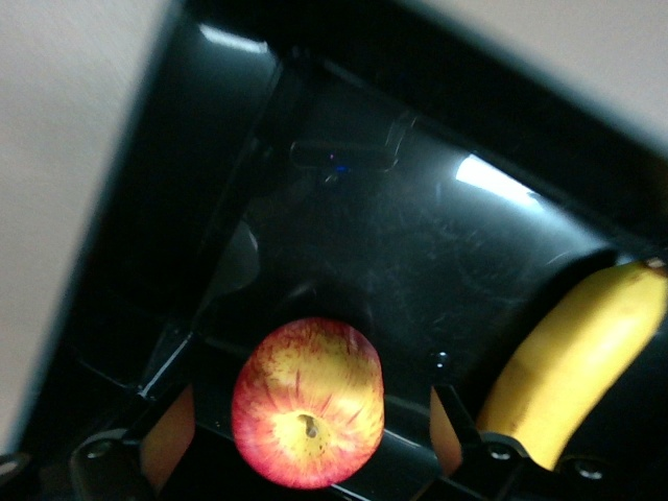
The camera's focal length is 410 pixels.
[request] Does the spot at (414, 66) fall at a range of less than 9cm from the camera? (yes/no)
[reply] No
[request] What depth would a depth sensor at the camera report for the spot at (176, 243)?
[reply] 19.0cm
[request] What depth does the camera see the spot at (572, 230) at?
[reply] 21.0cm
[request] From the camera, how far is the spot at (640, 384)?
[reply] 23.1cm
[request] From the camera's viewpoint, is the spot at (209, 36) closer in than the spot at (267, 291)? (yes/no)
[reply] Yes
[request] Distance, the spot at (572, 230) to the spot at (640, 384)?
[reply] 10.4cm
